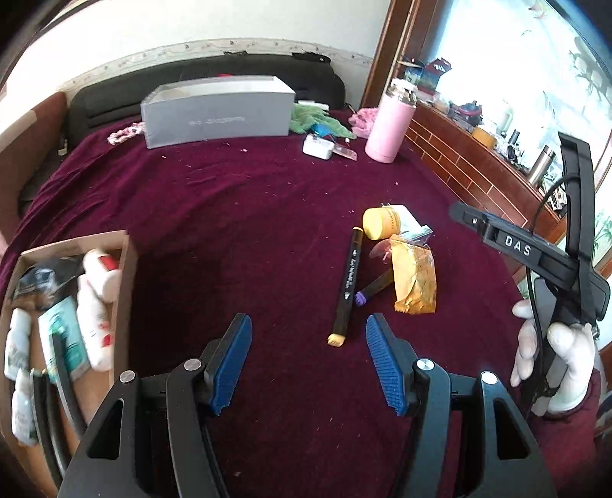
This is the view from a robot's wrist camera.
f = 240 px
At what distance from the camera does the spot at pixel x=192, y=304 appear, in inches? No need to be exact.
Close to 8 in.
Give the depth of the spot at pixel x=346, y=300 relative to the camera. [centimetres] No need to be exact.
21 cm or so.
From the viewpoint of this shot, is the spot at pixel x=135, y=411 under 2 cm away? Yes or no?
no
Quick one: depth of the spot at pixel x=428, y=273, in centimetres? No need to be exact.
Roughly 22 cm from the viewpoint.
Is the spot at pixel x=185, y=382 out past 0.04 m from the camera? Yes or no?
yes
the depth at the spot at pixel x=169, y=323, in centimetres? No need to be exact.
Roughly 18 cm from the viewpoint.
